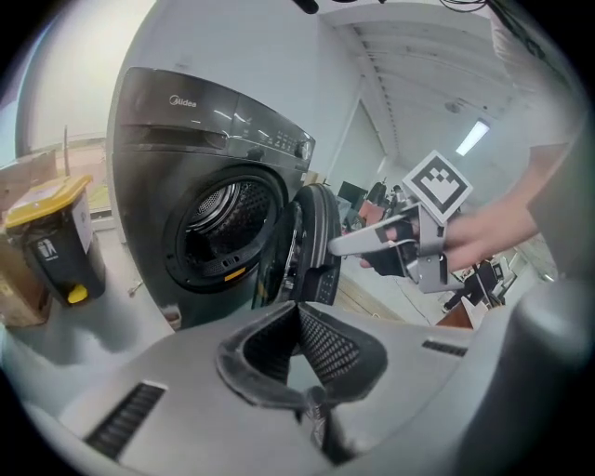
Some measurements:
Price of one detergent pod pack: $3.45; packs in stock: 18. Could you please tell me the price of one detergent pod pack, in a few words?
$3.45 per pack
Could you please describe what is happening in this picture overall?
A person's arm reaches in from the right, with a device bearing a black-and-white square marker near the hand, beside the open door of a front-loading appliance. The wide-angle view shows an indoor room with pale walls, a ceiling light and various items in the background. Part of the gripper or its mount fills the bottom of the view.
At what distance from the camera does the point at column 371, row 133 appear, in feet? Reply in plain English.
I'd estimate 9 ft.
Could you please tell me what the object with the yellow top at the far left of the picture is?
It is a black bin with a yellow lid.
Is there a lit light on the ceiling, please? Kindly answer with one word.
Yes
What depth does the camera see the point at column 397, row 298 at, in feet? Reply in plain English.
Depth: 5 ft.
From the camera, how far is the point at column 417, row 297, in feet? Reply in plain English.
Maybe 6 ft.
